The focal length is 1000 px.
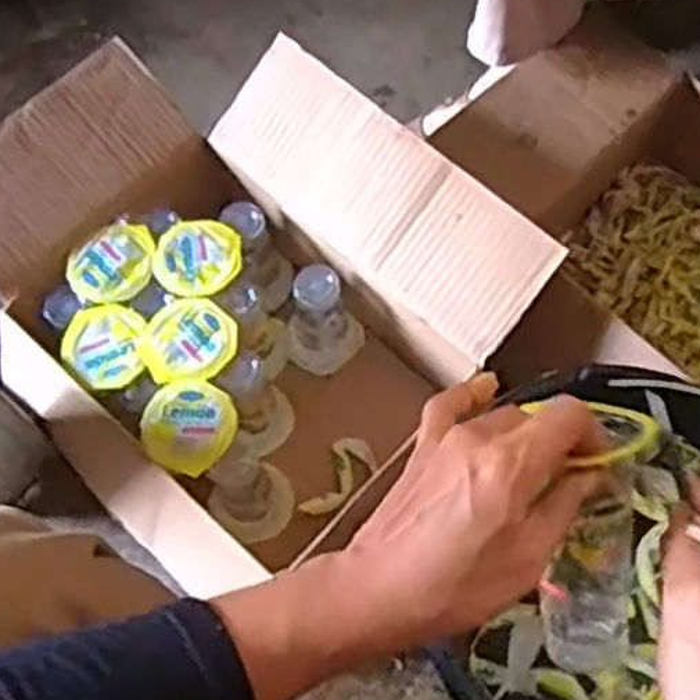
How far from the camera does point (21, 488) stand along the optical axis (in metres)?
0.89

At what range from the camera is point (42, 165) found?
85.3 centimetres

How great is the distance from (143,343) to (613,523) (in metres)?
0.48

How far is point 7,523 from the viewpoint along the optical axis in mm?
441

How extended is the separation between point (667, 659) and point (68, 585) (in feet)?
0.81

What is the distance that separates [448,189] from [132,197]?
281 millimetres

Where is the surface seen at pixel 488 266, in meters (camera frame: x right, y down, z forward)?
(0.112, -0.067, 0.801)

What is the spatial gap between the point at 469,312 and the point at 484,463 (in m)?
0.42

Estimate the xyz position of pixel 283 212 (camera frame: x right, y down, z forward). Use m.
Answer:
(-0.058, -0.121, 0.877)

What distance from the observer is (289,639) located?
1.226 ft

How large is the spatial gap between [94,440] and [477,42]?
0.48 meters

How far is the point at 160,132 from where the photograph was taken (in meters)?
0.88

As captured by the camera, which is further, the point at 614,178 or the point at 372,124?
the point at 614,178

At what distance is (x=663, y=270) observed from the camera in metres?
0.92

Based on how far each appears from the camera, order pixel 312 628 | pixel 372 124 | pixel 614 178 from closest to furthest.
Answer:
pixel 312 628 → pixel 372 124 → pixel 614 178

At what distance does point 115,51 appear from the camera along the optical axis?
0.87 m

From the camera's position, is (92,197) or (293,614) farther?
(92,197)

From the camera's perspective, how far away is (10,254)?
0.84 m

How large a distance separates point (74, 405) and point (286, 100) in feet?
1.07

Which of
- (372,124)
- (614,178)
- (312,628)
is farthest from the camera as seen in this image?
(614,178)

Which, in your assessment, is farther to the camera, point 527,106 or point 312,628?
point 527,106

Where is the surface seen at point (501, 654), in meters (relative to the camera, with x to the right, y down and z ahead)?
(0.103, 0.207, 0.684)

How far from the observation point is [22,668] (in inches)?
14.24
